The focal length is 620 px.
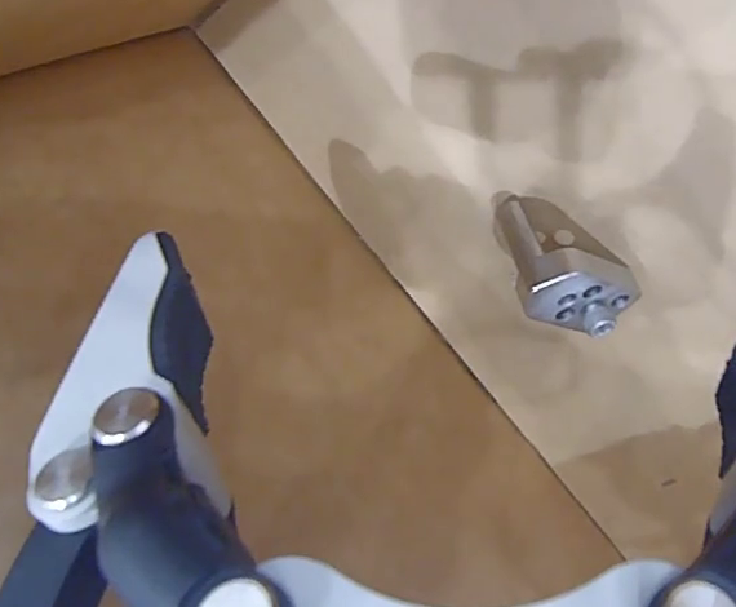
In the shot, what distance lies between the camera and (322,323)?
195 millimetres

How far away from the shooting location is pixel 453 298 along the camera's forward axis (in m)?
0.23

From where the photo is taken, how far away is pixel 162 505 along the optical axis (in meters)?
0.08

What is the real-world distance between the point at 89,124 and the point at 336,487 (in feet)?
0.36

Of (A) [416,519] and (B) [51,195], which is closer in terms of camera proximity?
(B) [51,195]

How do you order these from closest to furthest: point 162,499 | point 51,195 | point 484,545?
point 162,499 < point 51,195 < point 484,545

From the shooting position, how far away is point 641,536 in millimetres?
261

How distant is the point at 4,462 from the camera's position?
4.84 inches

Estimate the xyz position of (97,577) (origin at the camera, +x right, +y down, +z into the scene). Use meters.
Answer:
(-0.036, 0.036, 0.095)

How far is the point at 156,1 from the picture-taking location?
162 millimetres

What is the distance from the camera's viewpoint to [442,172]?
0.20 m

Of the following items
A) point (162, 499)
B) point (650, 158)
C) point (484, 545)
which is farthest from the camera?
point (484, 545)

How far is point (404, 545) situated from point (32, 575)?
11.1 cm

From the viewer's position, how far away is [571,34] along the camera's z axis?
16.1 cm

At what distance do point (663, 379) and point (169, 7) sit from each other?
0.656 feet

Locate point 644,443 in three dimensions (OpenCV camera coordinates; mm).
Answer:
(104, 56, 233)

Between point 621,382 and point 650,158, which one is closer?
point 650,158

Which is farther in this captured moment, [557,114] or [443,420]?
[443,420]

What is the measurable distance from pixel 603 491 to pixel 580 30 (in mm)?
186

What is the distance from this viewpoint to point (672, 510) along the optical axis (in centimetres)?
24.7

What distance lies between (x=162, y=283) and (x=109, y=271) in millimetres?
46

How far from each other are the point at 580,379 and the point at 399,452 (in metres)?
0.08

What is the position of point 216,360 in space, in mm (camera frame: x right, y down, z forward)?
(-37, 13, 162)
